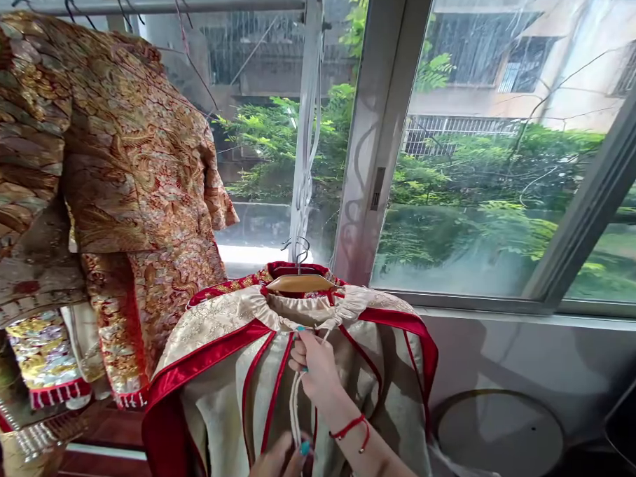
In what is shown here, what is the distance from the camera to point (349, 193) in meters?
0.773

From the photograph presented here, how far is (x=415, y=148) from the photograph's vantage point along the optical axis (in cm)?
656.1

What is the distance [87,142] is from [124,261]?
0.856ft

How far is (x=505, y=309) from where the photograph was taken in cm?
112.7

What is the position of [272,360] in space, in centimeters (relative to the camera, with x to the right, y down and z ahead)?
(-8.3, 29.0, 39.6)

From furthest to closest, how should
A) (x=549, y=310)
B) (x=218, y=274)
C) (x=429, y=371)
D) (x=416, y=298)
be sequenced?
(x=416, y=298)
(x=549, y=310)
(x=218, y=274)
(x=429, y=371)

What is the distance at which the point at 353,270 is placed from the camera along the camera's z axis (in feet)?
2.963

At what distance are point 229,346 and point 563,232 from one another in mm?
1239

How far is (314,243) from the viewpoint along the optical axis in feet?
2.899

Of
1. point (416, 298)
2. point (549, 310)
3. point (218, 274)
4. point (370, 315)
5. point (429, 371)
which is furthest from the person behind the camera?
point (416, 298)

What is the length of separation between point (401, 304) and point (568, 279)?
3.306ft

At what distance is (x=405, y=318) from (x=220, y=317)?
338 millimetres

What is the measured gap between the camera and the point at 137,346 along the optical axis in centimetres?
46.2

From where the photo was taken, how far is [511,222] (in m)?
2.154

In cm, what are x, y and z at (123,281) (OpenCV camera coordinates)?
(-37.6, 11.1, 40.7)

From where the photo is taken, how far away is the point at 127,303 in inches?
16.82

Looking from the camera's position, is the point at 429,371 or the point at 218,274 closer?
the point at 429,371

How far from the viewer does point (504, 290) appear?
3.498ft

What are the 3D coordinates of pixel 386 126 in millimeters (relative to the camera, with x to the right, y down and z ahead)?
(206, -454, 699)

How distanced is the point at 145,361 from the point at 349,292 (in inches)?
20.11

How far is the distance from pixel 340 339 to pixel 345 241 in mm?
495

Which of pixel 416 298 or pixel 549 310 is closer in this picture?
pixel 549 310
